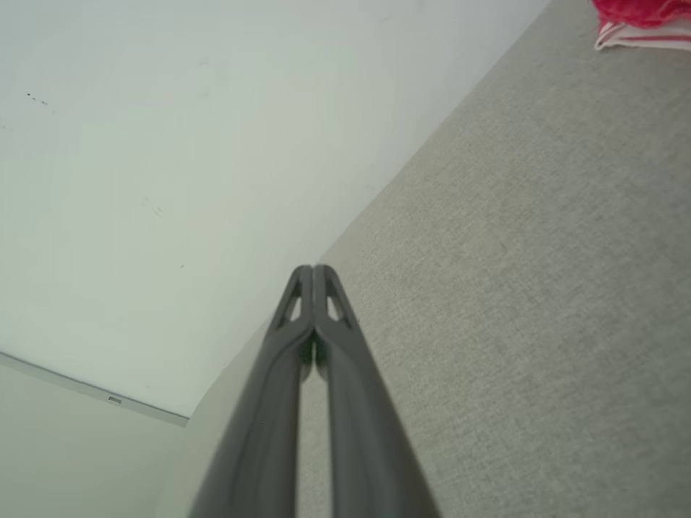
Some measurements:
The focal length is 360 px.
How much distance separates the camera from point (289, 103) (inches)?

22.1

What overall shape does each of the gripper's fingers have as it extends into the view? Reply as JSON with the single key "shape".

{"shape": "long and tapered"}

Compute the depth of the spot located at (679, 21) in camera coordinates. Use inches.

7.9

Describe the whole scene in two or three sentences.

A dark grey two-fingered gripper reaches up from the bottom of the view over a grey, fabric-like surface. A smooth, pale white surface with a few small dark marks fills much of the left side, with a thin strip along its lower edge. In the top right corner, part of a red and white cloth-like item is visible.

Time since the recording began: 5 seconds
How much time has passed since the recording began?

5 seconds

